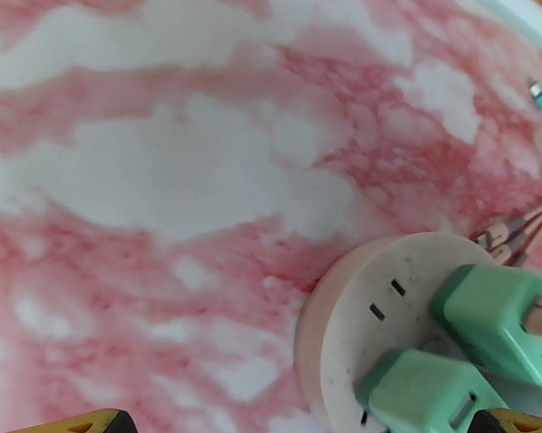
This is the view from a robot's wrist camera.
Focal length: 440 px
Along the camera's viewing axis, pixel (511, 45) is 23.3 cm out.
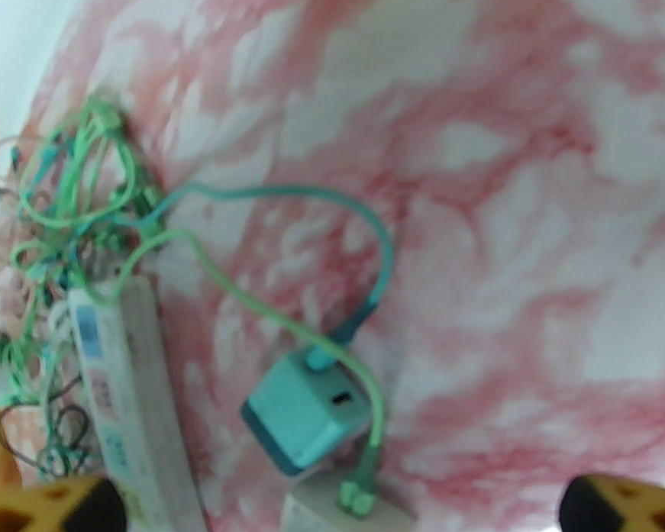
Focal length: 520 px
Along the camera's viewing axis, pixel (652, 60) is 12.3 cm out.
